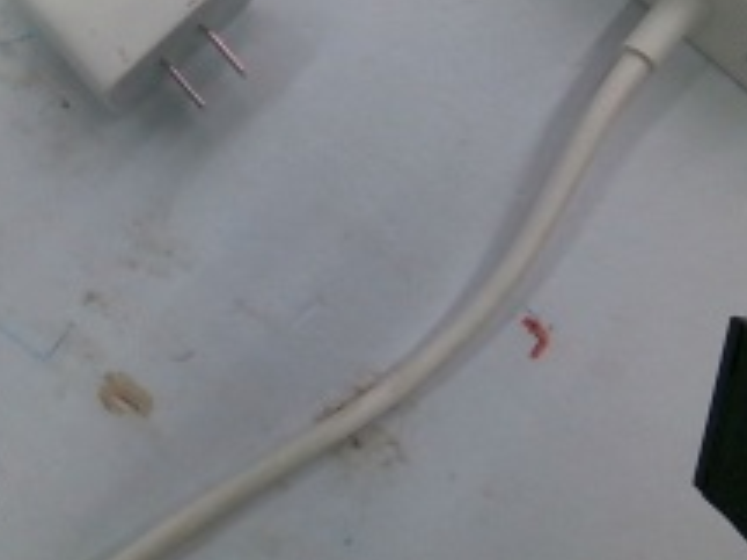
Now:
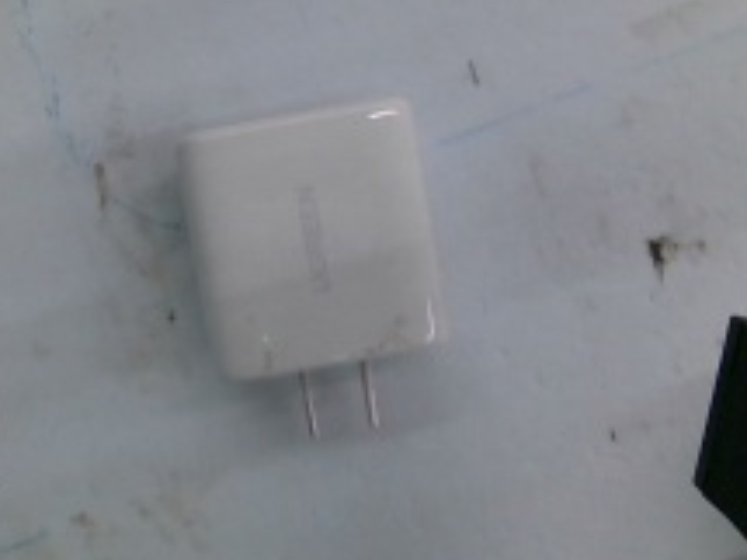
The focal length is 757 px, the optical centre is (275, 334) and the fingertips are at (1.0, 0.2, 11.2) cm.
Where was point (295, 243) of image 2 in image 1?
out of view
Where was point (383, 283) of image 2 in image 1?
out of view
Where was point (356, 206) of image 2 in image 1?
out of view
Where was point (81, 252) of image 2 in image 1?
out of view
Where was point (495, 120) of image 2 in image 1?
out of view
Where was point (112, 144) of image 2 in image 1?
out of view
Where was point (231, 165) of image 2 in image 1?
out of view
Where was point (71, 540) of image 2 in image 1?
[92, 318]
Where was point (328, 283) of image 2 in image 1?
out of view
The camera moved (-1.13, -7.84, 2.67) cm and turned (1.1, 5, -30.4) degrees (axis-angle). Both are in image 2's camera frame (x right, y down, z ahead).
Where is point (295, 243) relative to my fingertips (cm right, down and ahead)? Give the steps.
In image 1: out of view, so can't triangulate
Estimated depth ≈ 14.3 cm
Right of the camera = (x - centre x) * depth / focal length = (295 - 275) * 14.3 / 757 = 0.4 cm
Down from the camera = (y - centre y) * depth / focal length = (243 - 334) * 14.3 / 757 = -1.7 cm
From the fingertips = (right, down, depth) - fingertips = (0.4, -1.7, 14.3) - (1.0, 0.2, 11.2) = (-0.6, -1.9, 3.1) cm
Between the fingers? no
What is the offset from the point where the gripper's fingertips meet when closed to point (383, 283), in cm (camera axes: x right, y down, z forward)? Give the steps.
In image 1: out of view, so can't triangulate
Estimated depth ≈ 14.3 cm
Right of the camera = (x - centre x) * depth / focal length = (383 - 275) * 14.3 / 757 = 2.0 cm
Down from the camera = (y - centre y) * depth / focal length = (283 - 334) * 14.3 / 757 = -1.0 cm
From the fingertips = (right, down, depth) - fingertips = (2.0, -1.0, 14.3) - (1.0, 0.2, 11.2) = (1.0, -1.2, 3.1) cm
Between the fingers? no
